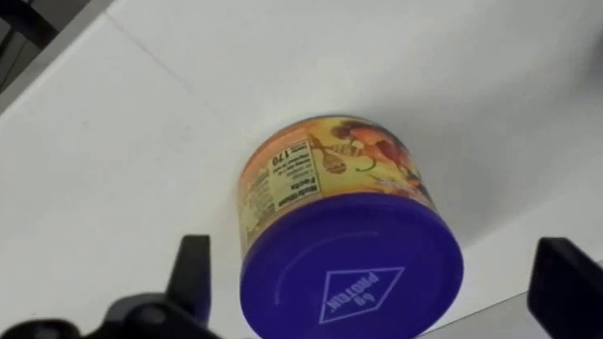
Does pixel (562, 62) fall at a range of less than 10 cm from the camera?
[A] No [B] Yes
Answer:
[A] No
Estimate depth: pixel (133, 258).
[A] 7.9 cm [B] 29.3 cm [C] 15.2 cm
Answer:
[B] 29.3 cm
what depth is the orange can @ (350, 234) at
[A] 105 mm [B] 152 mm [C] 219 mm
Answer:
[C] 219 mm
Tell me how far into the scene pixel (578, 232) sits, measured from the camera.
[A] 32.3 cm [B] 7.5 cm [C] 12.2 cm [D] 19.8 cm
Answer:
[A] 32.3 cm
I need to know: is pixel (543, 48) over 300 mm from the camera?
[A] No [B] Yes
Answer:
[A] No
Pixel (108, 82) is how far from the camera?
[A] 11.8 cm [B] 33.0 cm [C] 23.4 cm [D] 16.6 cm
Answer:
[C] 23.4 cm
